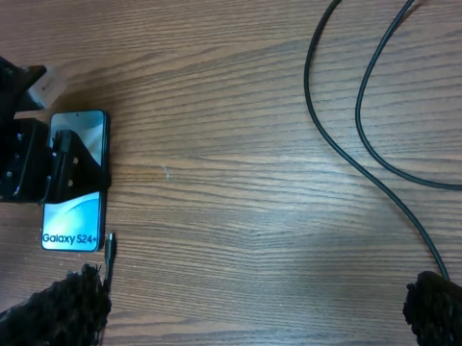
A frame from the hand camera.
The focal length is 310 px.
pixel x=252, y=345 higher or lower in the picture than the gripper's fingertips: lower
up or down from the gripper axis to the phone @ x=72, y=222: down
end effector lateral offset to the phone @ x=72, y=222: 21 centimeters left
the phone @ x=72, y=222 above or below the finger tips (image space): above
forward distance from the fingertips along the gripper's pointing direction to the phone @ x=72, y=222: 21 centimeters
